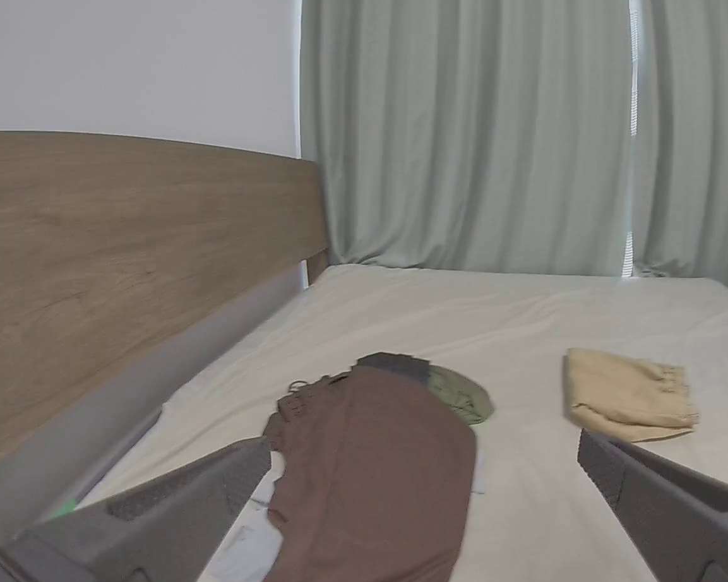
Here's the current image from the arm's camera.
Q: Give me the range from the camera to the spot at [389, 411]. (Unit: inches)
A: 18.2 inches
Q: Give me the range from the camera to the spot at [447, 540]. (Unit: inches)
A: 11.8 inches
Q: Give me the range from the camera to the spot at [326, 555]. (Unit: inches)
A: 10.6 inches
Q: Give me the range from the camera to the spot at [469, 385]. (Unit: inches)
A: 21.7 inches
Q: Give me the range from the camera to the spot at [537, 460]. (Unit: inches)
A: 16.0 inches
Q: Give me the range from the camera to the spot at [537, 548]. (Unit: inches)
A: 11.1 inches
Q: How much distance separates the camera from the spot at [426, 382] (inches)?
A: 21.9 inches
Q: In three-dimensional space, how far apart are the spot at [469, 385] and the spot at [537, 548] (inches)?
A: 11.7 inches
